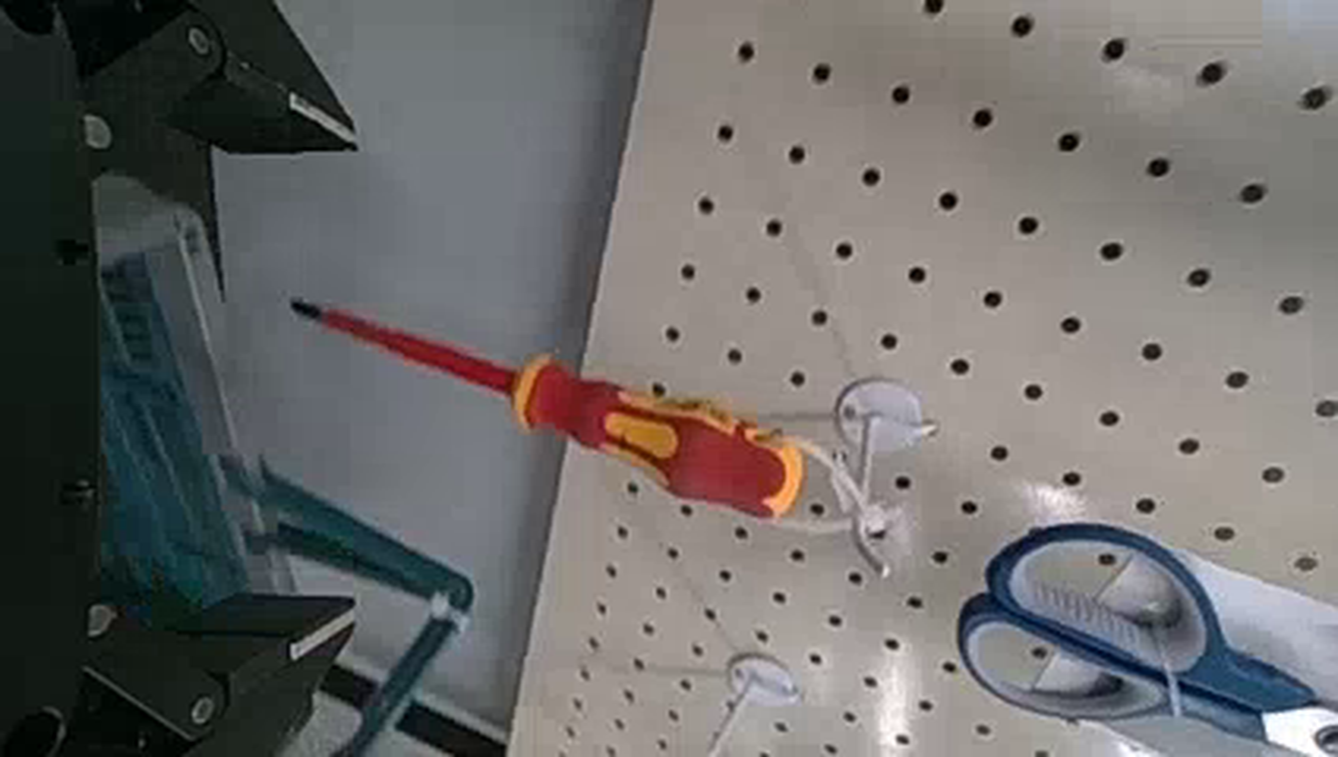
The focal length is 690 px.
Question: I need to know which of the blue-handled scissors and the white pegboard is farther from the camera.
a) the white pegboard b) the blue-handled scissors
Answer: a

